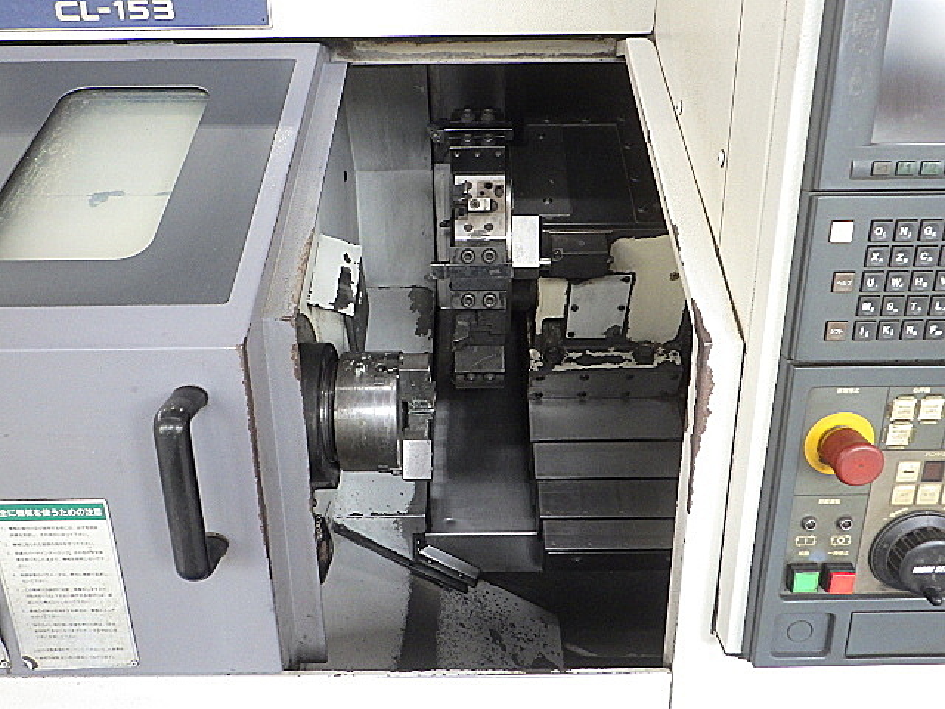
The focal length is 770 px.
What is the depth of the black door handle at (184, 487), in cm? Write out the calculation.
Opposite edges: (177, 387), (203, 580)
Real size ≈ 17.3 cm
Apparent size = √((203 − 177)² + (580 − 387)²) = 195 px
Depth = focal length × real size / apparent size = 770 × 17.3 / 195 = 68.3 cm
